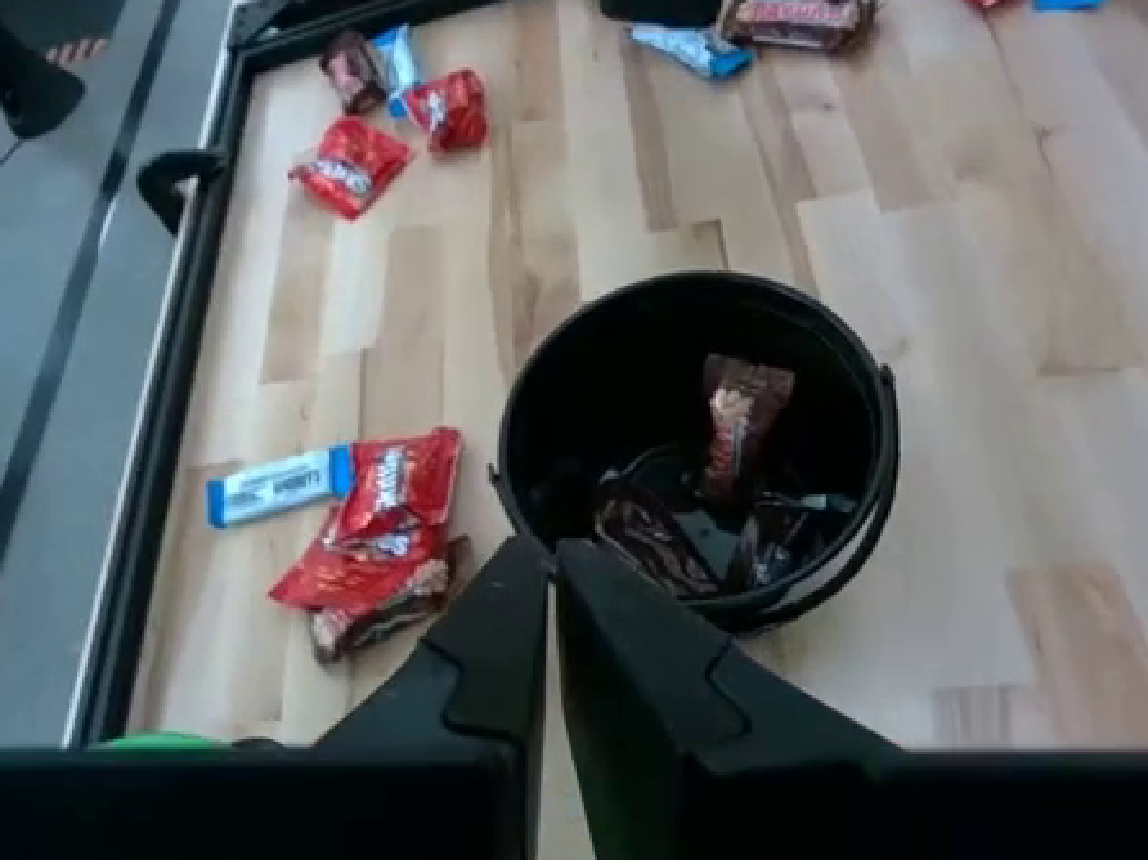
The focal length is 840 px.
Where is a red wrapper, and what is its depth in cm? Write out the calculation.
Location: (361, 158)
Opposite edges: (321, 199), (381, 131)
Apparent size = sqrt((381 - 321)^2 + (199 - 131)^2) = 91 px
Physical size: about 7.0 cm
Distance = focal length * physical size / apparent size = 840 * 7.0 / 91 = 64.6 cm
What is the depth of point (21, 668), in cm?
156.3
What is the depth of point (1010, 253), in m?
0.44
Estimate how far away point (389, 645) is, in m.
0.44
